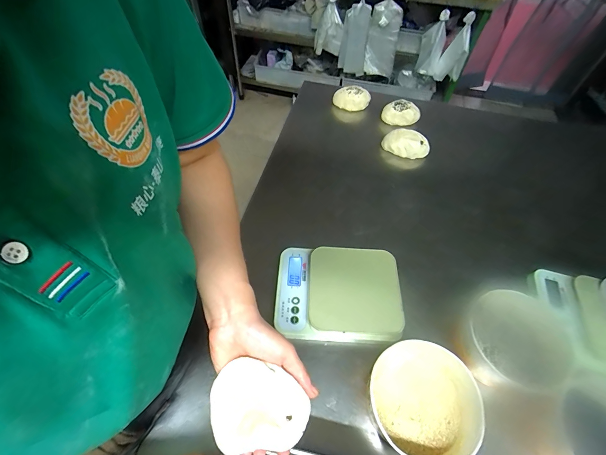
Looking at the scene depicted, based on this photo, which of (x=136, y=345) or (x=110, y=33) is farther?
(x=136, y=345)

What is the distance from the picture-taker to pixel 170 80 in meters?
0.242

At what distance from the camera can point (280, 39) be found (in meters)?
2.086

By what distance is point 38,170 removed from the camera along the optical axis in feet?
0.483

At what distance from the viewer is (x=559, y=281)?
0.498 meters

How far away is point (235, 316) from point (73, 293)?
0.166 m

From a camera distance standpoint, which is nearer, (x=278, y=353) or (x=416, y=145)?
(x=278, y=353)

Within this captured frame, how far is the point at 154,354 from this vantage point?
0.822 feet

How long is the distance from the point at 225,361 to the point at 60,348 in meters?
0.162

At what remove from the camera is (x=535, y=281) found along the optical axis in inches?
19.97

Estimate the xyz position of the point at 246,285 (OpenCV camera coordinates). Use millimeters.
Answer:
(-64, 66, 333)

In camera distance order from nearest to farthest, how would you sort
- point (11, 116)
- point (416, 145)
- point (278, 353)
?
point (11, 116) → point (278, 353) → point (416, 145)

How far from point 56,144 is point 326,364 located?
0.402 m

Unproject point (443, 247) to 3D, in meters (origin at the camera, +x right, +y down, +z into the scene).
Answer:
(0.270, 0.039, 0.569)

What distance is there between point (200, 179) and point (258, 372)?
22.5 cm

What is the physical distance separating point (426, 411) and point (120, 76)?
18.27 inches

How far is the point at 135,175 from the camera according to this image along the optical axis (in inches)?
7.34

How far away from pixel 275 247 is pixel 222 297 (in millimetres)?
520

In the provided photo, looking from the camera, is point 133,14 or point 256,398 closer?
point 133,14

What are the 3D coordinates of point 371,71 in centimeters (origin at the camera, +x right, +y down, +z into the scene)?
(42.7, -97.4, 184.3)

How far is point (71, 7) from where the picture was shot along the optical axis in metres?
0.152

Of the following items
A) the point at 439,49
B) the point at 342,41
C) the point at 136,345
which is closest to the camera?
the point at 136,345

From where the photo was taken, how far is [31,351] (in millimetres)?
161
